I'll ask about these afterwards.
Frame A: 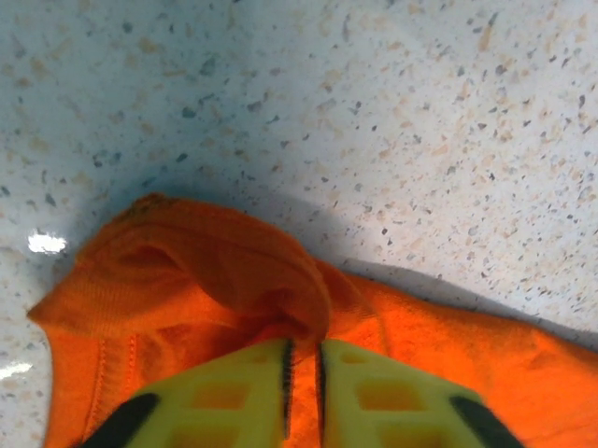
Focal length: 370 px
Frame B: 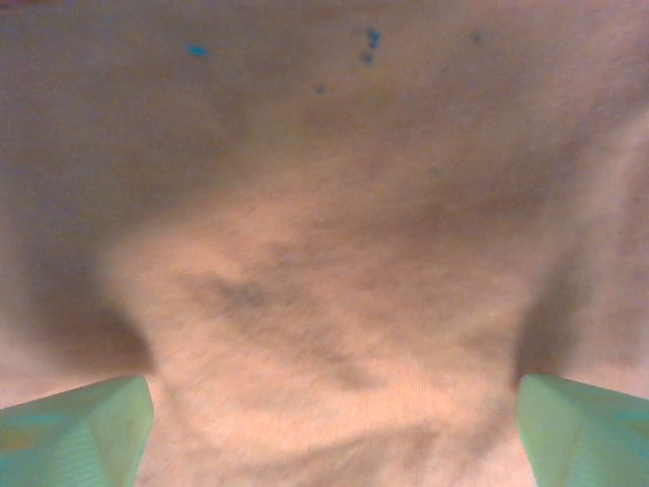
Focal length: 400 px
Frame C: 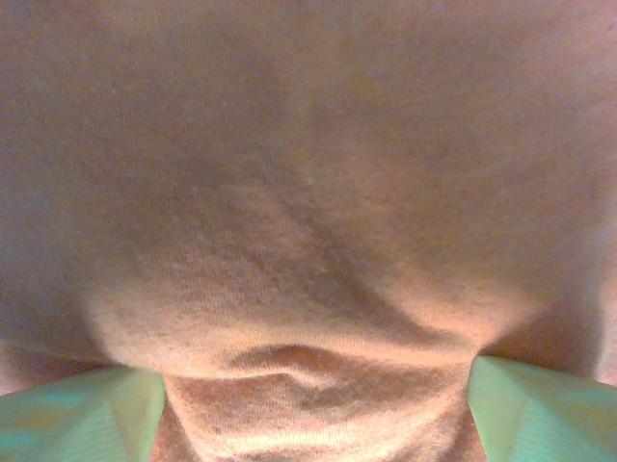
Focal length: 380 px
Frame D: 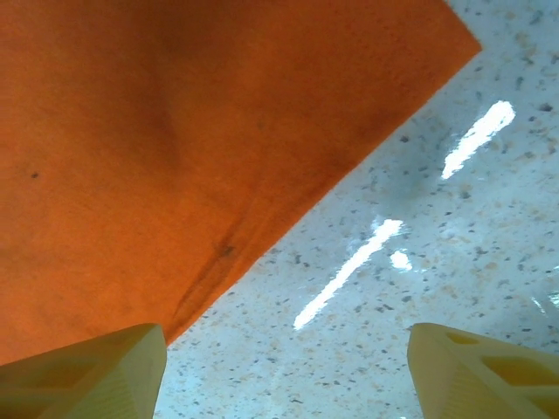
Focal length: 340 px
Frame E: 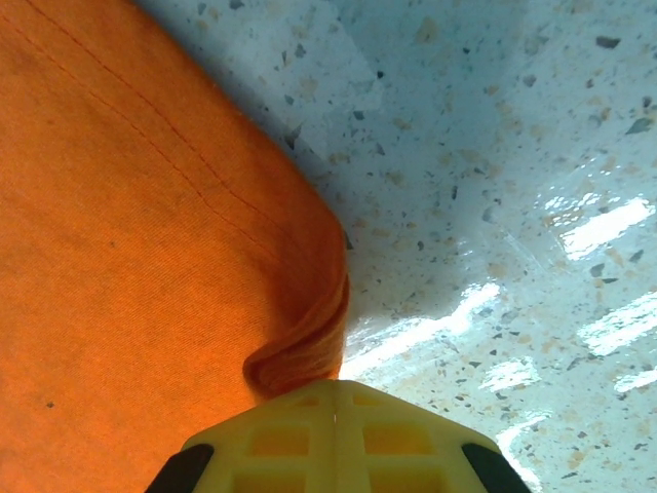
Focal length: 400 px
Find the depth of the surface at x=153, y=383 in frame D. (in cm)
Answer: ~8.6 cm
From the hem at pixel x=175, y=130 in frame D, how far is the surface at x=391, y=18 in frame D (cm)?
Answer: ~7.8 cm
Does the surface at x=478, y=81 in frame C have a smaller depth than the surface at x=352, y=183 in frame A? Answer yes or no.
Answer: yes
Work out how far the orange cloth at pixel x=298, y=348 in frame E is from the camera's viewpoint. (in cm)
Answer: ~9.7 cm
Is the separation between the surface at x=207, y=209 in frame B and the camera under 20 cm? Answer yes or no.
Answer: yes
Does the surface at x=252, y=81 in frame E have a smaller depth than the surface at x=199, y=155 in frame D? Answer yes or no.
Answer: yes
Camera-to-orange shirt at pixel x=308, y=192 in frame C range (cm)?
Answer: ~7.6 cm
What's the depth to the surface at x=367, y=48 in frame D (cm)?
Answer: ~9.9 cm
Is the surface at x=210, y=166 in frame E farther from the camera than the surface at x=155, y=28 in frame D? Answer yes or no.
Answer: no
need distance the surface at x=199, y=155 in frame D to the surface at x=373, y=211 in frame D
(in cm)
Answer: ~6.5 cm
